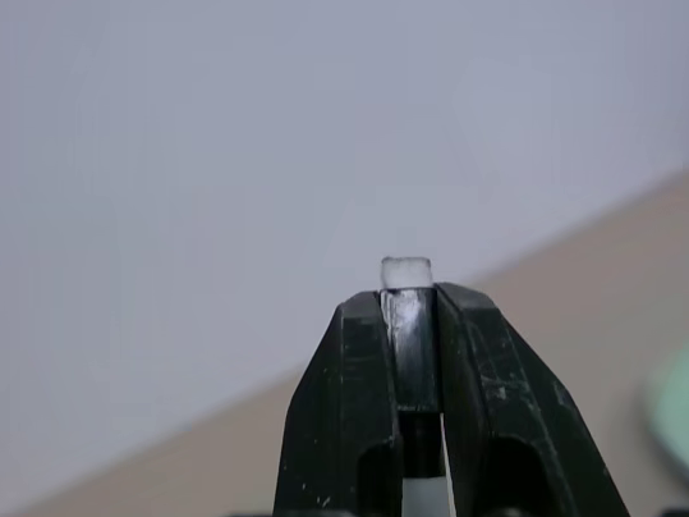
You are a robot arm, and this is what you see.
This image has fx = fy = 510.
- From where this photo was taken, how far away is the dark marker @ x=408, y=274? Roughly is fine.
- About 0.10 m.
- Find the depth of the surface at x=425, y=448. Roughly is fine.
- About 0.08 m.
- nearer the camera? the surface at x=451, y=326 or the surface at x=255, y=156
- The surface at x=451, y=326.
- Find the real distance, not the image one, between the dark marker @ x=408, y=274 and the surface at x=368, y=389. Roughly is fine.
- About 0.04 m.
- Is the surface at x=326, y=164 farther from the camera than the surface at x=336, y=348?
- Yep.
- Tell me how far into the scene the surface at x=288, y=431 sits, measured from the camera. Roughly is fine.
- About 0.07 m.
